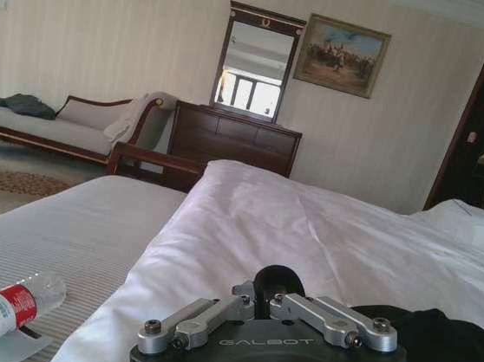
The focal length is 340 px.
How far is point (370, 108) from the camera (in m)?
3.44
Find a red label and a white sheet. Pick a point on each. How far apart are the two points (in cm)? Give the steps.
Red label: at (19, 296), depth ≈ 48.6 cm
White sheet: at (246, 220), depth ≈ 79.1 cm
Gap in the image plane ≈ 34.9 cm
Depth gap = 79.1 - 48.6 = 30.5 cm
Total distance = sqrt(gap in the image plane^2 + depth gap^2) = sqrt(34.9^2 + 30.5^2) = 46.3 cm
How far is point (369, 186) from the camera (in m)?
3.63
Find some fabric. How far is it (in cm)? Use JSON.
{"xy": [22, 104], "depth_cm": 305.0}
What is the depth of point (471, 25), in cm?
322.6
